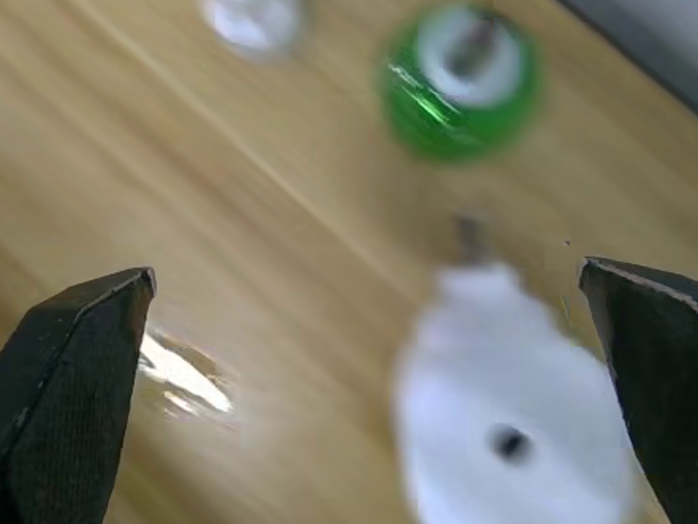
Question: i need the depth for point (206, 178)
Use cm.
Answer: 20.0

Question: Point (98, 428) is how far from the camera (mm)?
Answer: 79

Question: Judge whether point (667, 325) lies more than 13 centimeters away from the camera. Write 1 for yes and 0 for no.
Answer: 0

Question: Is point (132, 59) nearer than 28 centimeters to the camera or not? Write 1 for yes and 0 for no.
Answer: 1

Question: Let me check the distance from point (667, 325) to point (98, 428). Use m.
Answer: 0.074

